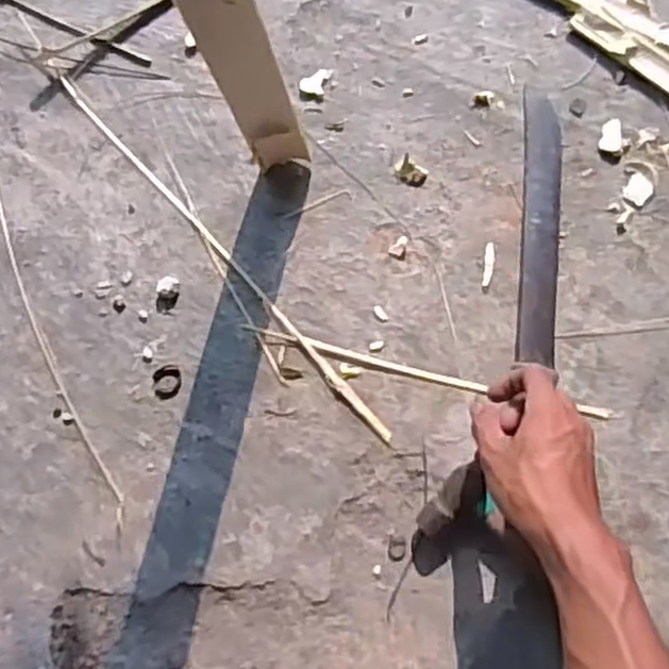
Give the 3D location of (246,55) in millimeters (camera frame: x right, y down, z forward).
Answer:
(-64, -203, 546)

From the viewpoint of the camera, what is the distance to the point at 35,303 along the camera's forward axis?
2.252 ft

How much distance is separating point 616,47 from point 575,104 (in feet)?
0.255

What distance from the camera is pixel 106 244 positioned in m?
0.706

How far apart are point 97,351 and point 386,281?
10.18 inches

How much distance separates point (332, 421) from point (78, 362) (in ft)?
0.726

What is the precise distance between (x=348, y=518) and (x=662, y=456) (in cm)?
26.1

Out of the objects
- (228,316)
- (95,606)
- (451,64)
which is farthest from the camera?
(451,64)

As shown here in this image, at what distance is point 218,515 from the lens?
644 mm

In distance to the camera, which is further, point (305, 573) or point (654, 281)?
point (654, 281)

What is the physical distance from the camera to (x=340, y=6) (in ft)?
2.627

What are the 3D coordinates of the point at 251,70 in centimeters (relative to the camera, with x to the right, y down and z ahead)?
(-6.3, -19.9, 56.6)

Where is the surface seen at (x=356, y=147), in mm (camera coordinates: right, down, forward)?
(22, -184, 747)

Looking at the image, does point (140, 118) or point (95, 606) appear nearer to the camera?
point (95, 606)

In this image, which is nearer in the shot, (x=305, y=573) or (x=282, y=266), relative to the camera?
(x=305, y=573)

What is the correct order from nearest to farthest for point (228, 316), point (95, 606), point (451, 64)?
point (95, 606)
point (228, 316)
point (451, 64)

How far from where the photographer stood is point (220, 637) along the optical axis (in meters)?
0.628

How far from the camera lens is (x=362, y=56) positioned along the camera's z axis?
2.559ft

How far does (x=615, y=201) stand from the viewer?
0.732 meters

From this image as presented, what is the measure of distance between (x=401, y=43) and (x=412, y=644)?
555mm

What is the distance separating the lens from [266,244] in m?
0.709

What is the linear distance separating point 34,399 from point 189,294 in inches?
6.03

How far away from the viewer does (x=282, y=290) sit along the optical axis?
697 mm
